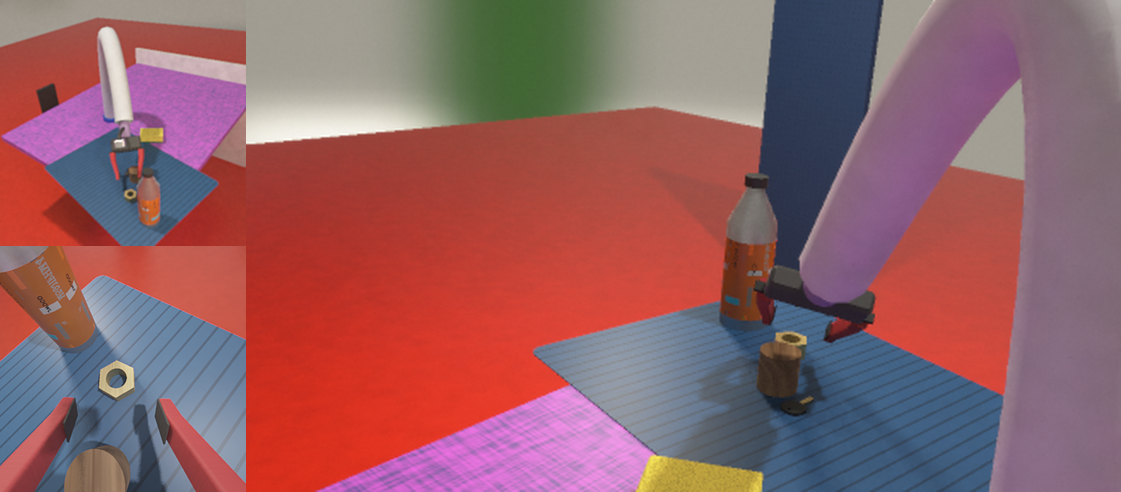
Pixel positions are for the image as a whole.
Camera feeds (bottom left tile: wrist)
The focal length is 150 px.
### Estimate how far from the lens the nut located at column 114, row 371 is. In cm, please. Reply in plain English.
Measured from the camera, the nut located at column 114, row 371 is 18 cm away.

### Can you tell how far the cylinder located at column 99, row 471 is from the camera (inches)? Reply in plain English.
The camera is separated from the cylinder located at column 99, row 471 by 4 in.

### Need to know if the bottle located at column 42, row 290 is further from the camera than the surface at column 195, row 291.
nope

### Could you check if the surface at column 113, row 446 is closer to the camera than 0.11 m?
nope

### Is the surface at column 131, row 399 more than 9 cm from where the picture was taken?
yep

